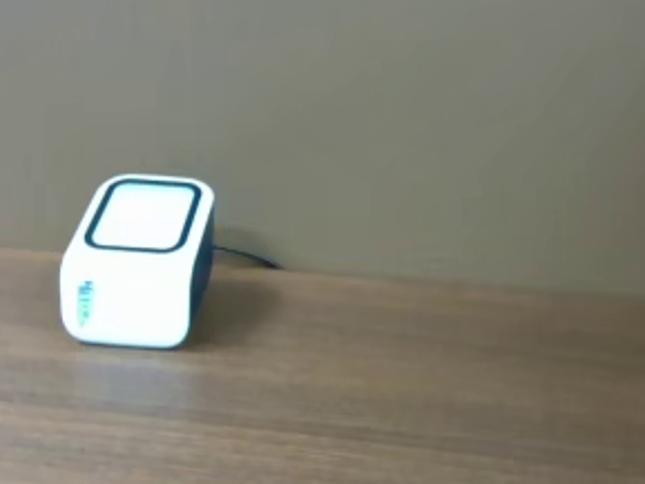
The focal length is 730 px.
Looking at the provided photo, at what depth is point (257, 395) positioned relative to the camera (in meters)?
0.46

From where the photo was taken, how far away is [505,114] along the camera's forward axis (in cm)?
57.9

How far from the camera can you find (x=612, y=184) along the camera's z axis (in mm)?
589

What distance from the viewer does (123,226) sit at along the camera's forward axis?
529 millimetres

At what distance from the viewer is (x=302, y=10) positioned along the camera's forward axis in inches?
22.42

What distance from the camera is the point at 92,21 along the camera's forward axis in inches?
23.29

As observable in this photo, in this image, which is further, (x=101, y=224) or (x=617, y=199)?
(x=617, y=199)

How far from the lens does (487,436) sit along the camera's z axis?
1.397 feet

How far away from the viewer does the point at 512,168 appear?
595 millimetres

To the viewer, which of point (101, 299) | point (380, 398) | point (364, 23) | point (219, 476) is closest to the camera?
point (219, 476)

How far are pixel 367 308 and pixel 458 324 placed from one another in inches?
2.92

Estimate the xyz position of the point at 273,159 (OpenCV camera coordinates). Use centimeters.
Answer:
(-4.0, -6.8, 61.6)

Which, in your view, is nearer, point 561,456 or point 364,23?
point 561,456

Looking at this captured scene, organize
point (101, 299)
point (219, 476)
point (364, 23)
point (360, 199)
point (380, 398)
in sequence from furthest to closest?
point (360, 199) > point (364, 23) > point (101, 299) > point (380, 398) > point (219, 476)

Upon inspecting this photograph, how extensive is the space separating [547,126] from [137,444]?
392 mm

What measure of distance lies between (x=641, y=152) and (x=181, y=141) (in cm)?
37.7

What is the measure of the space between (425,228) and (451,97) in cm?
11.3

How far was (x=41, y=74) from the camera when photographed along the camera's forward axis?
0.61 meters

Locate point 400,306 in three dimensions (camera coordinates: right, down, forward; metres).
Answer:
(0.065, 0.053, 0.588)

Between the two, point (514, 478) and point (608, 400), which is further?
point (608, 400)

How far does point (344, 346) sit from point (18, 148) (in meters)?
0.34

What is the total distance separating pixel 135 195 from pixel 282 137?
130mm

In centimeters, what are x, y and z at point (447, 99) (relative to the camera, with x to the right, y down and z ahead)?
(10.0, -11.3, 58.0)
